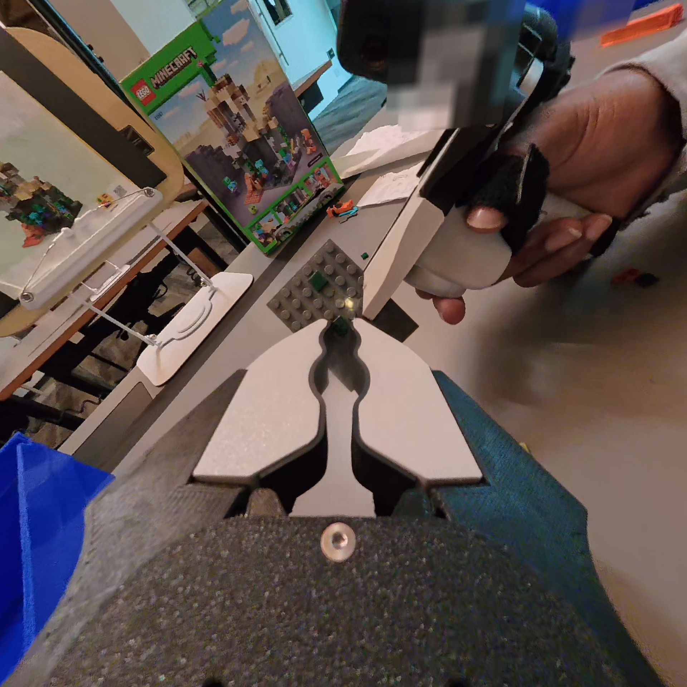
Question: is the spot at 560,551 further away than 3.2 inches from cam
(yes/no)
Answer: no

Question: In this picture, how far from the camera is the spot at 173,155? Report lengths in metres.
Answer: ~0.415 metres

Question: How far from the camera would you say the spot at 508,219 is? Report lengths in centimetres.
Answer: ~12.1 centimetres

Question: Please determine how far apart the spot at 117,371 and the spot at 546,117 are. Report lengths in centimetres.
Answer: ~325.5 centimetres

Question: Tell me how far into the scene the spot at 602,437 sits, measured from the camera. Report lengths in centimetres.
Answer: ~14.7 centimetres

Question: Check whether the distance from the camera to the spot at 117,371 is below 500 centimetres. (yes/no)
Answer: yes

